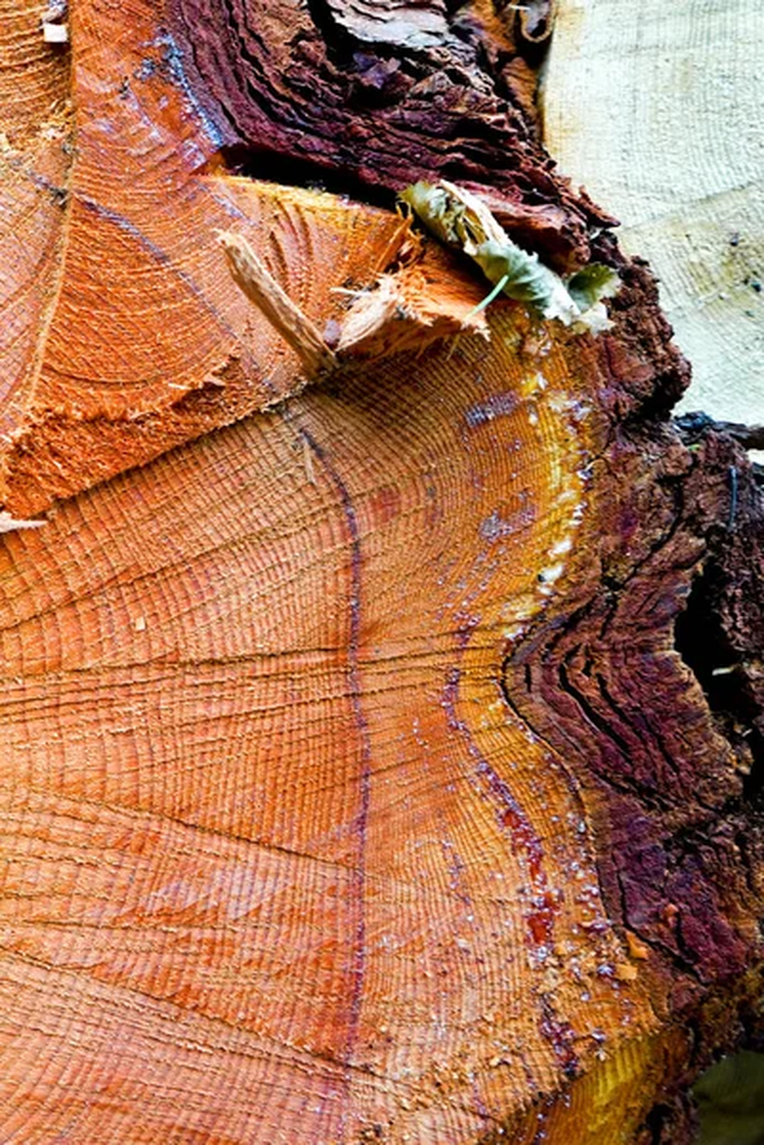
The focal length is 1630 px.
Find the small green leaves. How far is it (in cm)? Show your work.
Position in the image: (512, 258)
Edges: (405, 189), (608, 321)
Apparent span = √((608 − 405)² + (321 − 189)²) = 242 px
Physical span ≈ 8.4 cm
Depth = focal length × physical span / apparent span = 1630 × 8.4 / 242 = 56.6 cm
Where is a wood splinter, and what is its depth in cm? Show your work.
Position in the image: (275, 306)
Edges: (220, 231), (329, 371)
Apparent span = √((329 − 220)² + (371 − 231)²) = 177 px
Physical span ≈ 5.9 cm
Depth = focal length × physical span / apparent span = 1630 × 5.9 / 177 = 54.3 cm
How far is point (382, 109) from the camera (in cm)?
59.4
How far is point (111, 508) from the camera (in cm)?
55.6
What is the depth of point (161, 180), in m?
0.569
